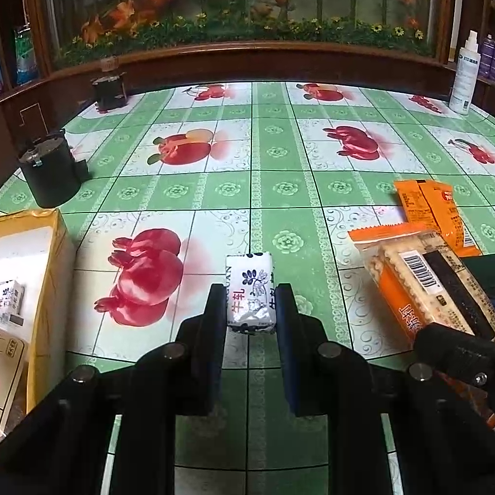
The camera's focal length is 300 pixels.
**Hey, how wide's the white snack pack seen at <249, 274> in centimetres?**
approximately 1.9 centimeters

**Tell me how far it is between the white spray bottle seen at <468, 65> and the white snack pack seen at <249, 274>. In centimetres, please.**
approximately 58.8 centimeters

